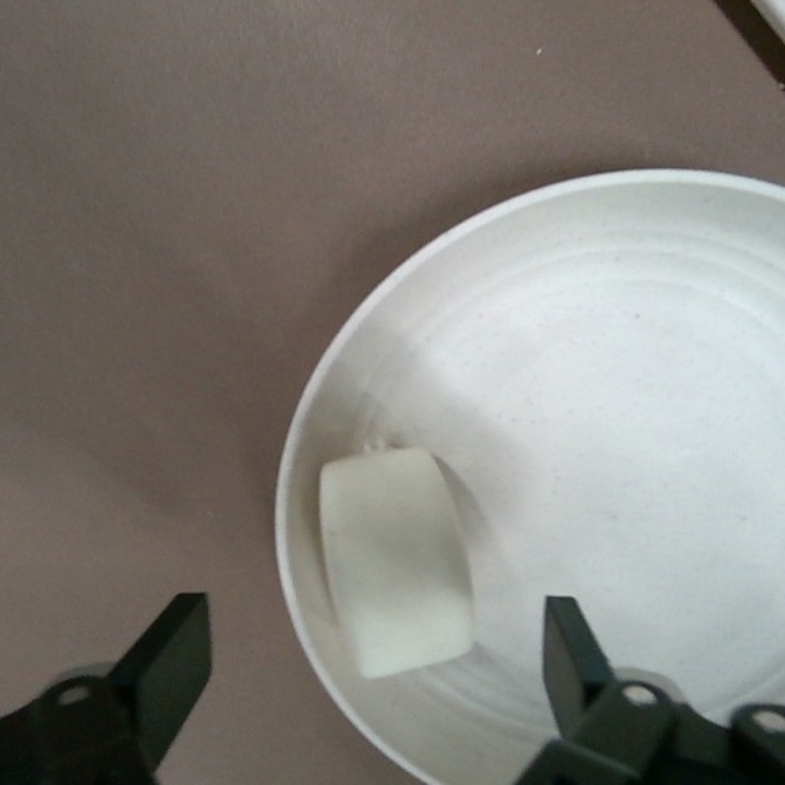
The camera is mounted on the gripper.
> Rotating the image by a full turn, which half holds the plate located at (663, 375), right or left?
right
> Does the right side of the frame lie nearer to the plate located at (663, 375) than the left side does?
yes
